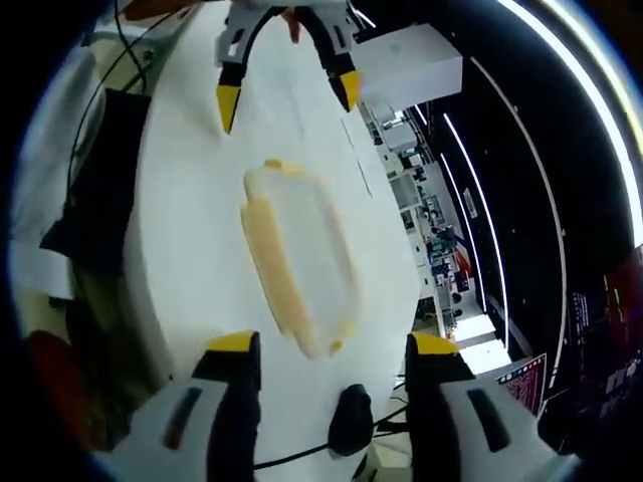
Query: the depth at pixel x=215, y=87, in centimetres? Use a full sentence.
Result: The camera is separated from pixel x=215, y=87 by 16 centimetres.
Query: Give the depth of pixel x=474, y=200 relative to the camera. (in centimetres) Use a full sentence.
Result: Pixel x=474, y=200 appears at a camera distance of 406 centimetres.
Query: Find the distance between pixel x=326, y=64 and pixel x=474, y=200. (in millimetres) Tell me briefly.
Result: Straight-line distance, pixel x=326, y=64 to pixel x=474, y=200: 5204 millimetres.
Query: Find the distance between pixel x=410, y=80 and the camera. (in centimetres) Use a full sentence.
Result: Pixel x=410, y=80 is at a depth of 242 centimetres.
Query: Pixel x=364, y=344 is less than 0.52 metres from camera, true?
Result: yes
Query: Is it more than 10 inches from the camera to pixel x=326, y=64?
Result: no
